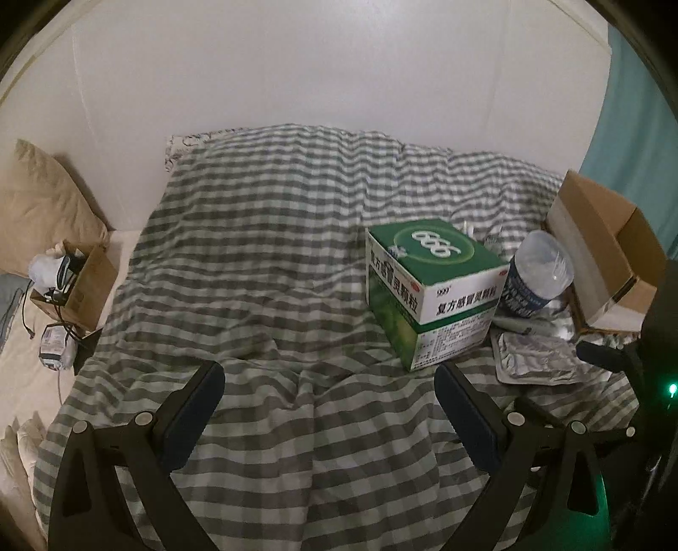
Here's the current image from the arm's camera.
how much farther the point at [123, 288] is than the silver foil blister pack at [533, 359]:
6 cm
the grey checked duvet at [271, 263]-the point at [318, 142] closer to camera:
the grey checked duvet at [271, 263]
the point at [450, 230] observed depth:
18 cm
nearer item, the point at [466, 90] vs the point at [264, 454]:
the point at [264, 454]
